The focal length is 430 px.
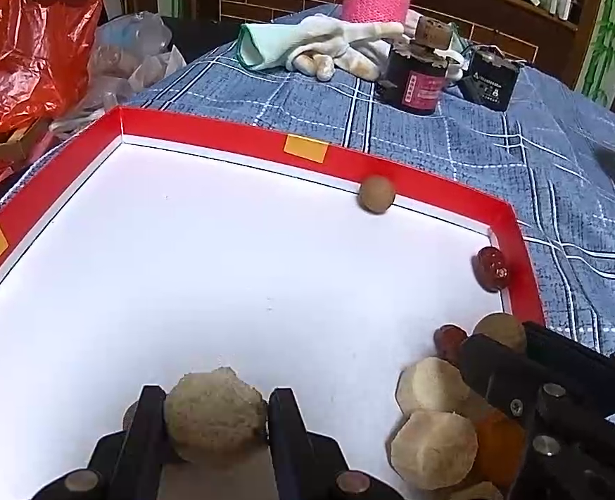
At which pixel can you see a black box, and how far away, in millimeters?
(494,82), 429 millimeters

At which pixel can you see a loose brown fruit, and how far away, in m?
(376, 195), 0.247 m

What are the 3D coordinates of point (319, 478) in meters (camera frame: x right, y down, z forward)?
(0.004, 0.045, 0.079)

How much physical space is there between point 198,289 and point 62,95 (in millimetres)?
671

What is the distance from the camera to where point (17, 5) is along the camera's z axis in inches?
22.68

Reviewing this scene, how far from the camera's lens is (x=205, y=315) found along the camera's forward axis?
0.595ft

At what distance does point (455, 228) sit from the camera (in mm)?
261

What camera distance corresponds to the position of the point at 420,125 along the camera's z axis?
37.3cm

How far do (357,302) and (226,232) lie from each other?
75 mm

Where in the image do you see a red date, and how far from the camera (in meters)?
(492, 267), 0.227 meters

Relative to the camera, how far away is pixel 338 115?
35.3cm

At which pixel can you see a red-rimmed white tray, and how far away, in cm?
(124,125), 26.0 cm

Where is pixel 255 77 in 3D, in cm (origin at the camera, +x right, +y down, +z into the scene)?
(-4.3, -16.1, 38.2)

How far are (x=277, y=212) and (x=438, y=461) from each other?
154mm

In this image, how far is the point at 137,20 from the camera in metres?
0.922

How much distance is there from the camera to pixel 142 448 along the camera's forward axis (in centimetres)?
8.2

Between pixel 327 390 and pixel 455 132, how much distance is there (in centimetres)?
28.7

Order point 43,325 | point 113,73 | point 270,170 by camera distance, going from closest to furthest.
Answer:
point 43,325 < point 270,170 < point 113,73

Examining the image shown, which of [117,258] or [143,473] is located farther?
[117,258]

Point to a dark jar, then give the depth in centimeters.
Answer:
[416,79], 36.6 centimeters

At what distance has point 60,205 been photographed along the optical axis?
21.2 cm

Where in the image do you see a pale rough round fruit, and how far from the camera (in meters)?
(216, 424), 0.098 meters

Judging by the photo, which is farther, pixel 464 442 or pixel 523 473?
pixel 464 442
